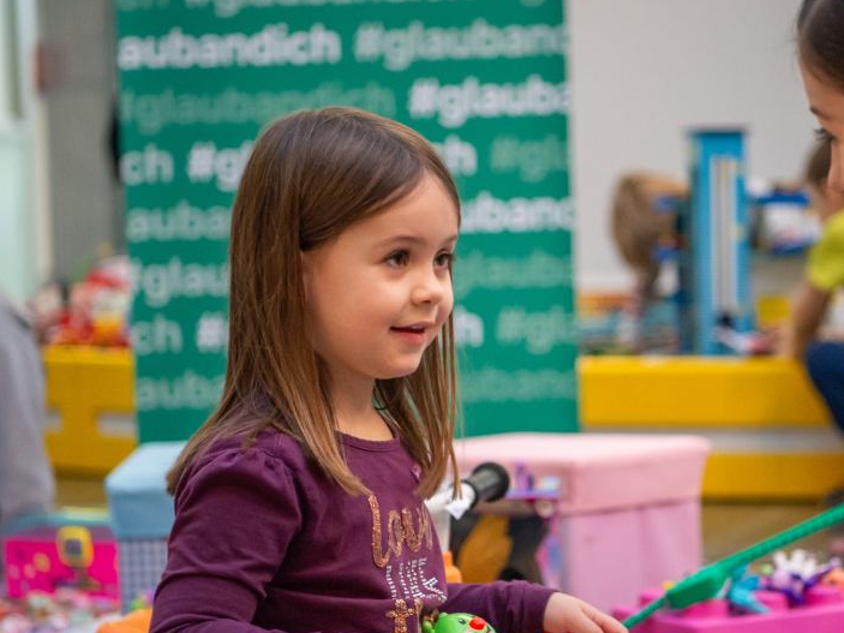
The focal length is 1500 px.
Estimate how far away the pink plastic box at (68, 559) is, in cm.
306.2
